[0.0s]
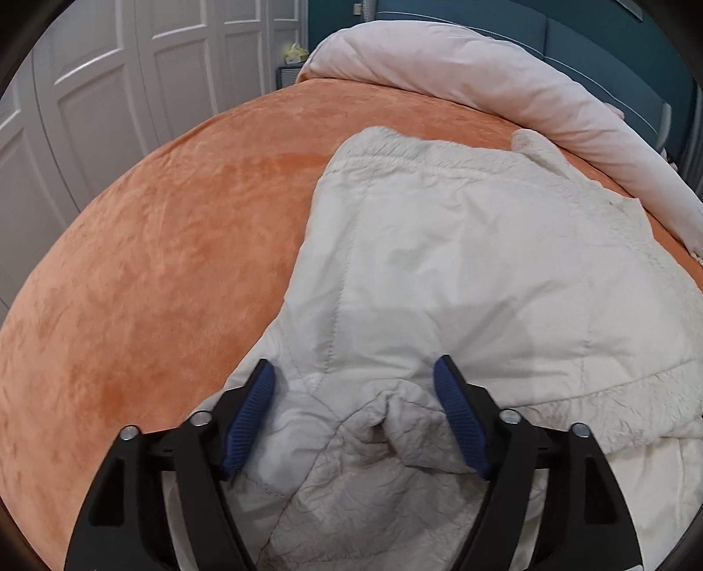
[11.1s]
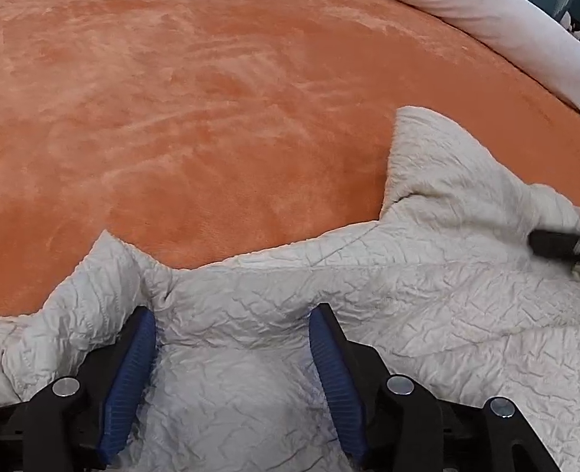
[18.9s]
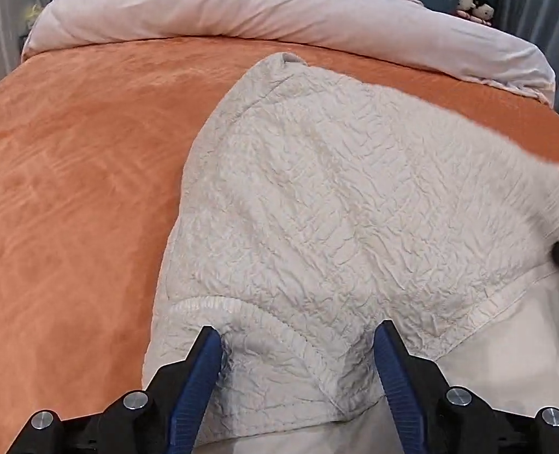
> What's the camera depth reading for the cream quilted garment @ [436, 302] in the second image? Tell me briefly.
Approximately 13.8 cm.
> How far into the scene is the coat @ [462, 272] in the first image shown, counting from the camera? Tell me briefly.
About 12.2 cm.
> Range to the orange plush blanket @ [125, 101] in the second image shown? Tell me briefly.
Approximately 19.4 cm.
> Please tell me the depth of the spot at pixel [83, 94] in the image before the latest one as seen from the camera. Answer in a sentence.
I'd say 18.8 cm.
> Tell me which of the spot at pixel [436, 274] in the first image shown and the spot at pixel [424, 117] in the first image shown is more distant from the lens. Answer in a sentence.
The spot at pixel [424, 117] in the first image shown is farther.
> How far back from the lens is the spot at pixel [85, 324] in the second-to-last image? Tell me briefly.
Roughly 8.9 cm from the viewpoint.
